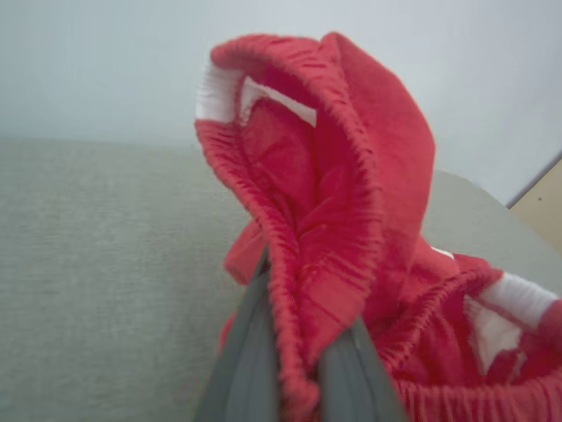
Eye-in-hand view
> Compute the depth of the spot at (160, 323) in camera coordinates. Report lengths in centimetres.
14.2 centimetres.
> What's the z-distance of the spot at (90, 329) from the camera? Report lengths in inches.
5.0 inches.
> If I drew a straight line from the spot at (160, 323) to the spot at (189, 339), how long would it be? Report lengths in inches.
0.7 inches.
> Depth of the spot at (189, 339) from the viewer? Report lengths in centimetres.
14.1 centimetres.
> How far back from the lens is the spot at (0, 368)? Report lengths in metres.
0.105 metres.
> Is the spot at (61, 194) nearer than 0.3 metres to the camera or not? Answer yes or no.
Yes.
